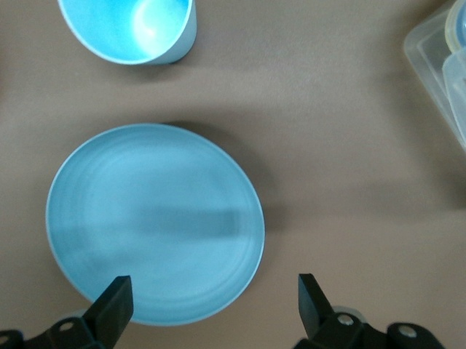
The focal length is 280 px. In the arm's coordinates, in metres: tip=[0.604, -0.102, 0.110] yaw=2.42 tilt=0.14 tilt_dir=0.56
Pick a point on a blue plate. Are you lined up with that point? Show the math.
Blue plate: at (155, 222)
Going straight down, the gripper lands at: (227, 208)
Error right in the image ≈ -0.073 m
Error up in the image ≈ -0.016 m
Image right, in the arm's axes = (cos(yaw), sin(yaw)) = (cos(2.42), sin(2.42)) = (-0.751, 0.661)
Image up, in the arm's axes = (-sin(yaw), cos(yaw)) = (-0.661, -0.751)
Move = error right × image right + error up × image up = -0.073 × (-0.751, 0.661) + (-0.016) × (-0.661, -0.751) = (0.065, -0.036) m
Target = tip + move = (0.604, -0.102) + (0.065, -0.036) = (0.669, -0.138) m
Distance to move = √(0.065² + (-0.036)²) = 0.074 m
Lined up (within 0.02 m)? 0.074 ≥ 0.02, so no
